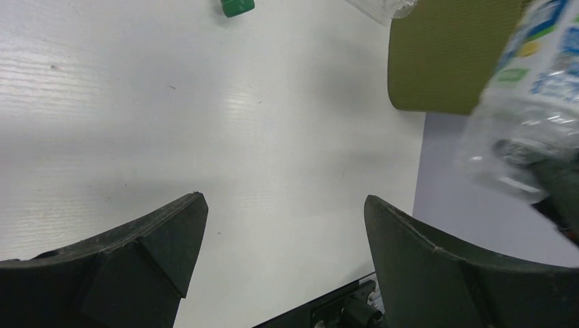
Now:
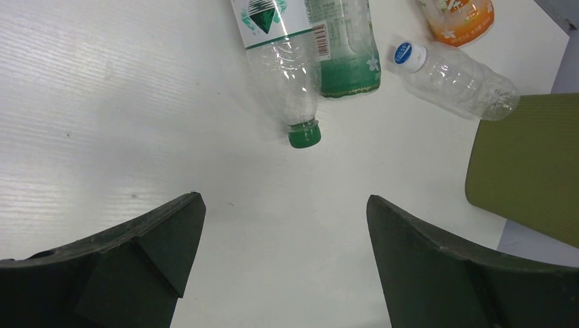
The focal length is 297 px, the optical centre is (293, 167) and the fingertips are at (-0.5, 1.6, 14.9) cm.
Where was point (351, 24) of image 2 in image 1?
out of view
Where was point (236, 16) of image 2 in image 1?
out of view
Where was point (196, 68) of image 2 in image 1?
out of view
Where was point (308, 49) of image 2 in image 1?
out of view
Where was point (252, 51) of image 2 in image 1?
out of view
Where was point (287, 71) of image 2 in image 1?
out of view
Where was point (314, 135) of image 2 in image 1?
[247, 3]
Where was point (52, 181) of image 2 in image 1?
out of view
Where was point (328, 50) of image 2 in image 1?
out of view
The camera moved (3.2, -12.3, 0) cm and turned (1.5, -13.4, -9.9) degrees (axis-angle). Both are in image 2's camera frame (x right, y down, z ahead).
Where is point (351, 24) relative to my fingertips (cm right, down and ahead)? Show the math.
In image 1: out of view, so can't triangulate
Depth ≈ 26.2 cm
Right of the camera = (x - centre x) * depth / focal length = (351 - 293) * 26.2 / 297 = 5.1 cm
Down from the camera = (y - centre y) * depth / focal length = (24 - 167) * 26.2 / 297 = -12.6 cm
From the fingertips = (right, down, depth) - fingertips = (5.1, -12.6, 26.2) - (-0.5, 1.6, 14.9) = (5.6, -14.2, 11.3) cm
Between the fingers? no
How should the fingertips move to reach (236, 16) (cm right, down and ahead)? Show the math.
In image 1: out of view, so can't triangulate
Depth ≈ 24.2 cm
Right of the camera = (x - centre x) * depth / focal length = (236 - 293) * 24.2 / 297 = -4.6 cm
Down from the camera = (y - centre y) * depth / focal length = (16 - 167) * 24.2 / 297 = -12.3 cm
From the fingertips = (right, down, depth) - fingertips = (-4.6, -12.3, 24.2) - (-0.5, 1.6, 14.9) = (-4.1, -13.9, 9.3) cm
Between the fingers? no
